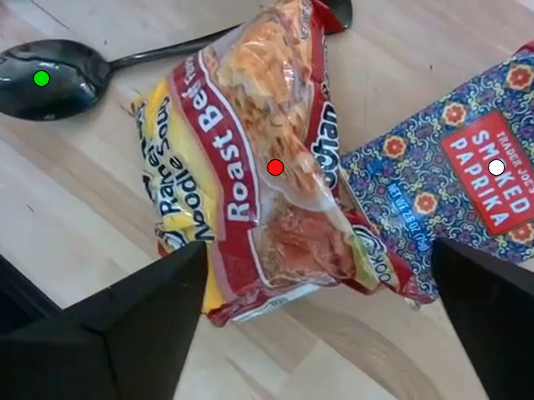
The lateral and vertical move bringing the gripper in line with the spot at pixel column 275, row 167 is 1.7 centimetres left and 2.1 centimetres up.
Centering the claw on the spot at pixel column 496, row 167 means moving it 5.7 centimetres right and 2.3 centimetres up.
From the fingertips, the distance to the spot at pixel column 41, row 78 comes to 18.8 centimetres.
